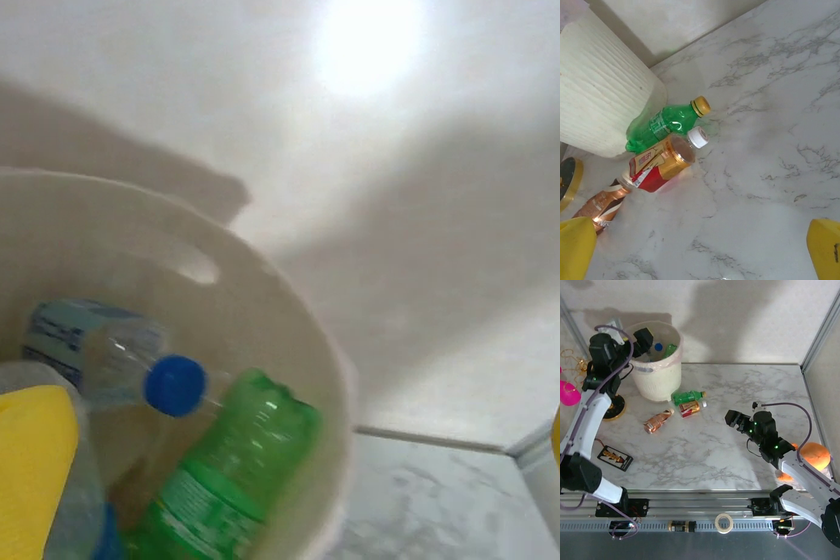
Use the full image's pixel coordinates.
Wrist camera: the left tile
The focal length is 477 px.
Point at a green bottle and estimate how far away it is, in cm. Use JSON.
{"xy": [227, 464], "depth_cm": 27.0}
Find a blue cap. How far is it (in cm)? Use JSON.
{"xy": [175, 386], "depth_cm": 26.2}
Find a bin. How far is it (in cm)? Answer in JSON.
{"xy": [312, 330], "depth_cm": 32.9}
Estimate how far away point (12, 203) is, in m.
0.282
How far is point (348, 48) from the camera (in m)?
0.326
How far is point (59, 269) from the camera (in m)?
0.343
